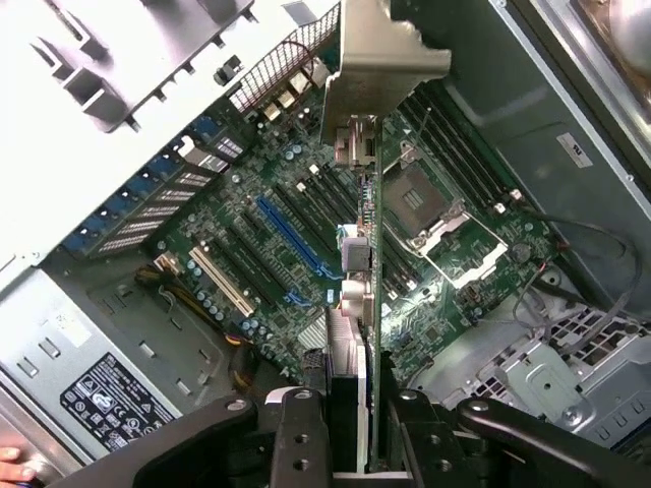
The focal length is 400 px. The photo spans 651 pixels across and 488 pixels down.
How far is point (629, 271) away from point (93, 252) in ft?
1.452

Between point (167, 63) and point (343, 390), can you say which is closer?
point (343, 390)

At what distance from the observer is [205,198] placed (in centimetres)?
39.7

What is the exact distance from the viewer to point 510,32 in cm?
25.0

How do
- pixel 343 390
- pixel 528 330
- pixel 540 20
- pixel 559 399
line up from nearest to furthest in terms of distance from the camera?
pixel 343 390
pixel 540 20
pixel 559 399
pixel 528 330

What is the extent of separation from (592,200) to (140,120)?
0.423 metres

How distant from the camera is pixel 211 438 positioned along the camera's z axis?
0.090m

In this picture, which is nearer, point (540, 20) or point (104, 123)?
point (540, 20)

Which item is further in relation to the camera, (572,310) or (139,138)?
(572,310)

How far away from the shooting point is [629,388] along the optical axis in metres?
0.350

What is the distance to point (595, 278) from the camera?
40.8cm

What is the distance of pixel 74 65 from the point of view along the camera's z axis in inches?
15.47

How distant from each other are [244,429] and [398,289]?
0.324 m

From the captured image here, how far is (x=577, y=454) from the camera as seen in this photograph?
81 mm

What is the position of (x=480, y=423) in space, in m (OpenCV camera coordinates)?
(0.038, 0.042, 0.096)

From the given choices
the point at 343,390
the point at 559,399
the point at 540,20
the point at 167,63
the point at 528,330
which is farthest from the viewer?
the point at 528,330

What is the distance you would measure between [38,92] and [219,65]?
0.919 ft

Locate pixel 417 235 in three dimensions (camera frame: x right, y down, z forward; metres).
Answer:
(0.094, -0.014, 0.405)

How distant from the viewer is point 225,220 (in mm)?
400

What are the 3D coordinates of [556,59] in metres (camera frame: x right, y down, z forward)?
(0.146, -0.119, 0.248)

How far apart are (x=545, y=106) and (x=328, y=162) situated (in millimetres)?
192

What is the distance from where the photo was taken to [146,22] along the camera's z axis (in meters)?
0.392

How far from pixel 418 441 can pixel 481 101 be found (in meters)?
0.347
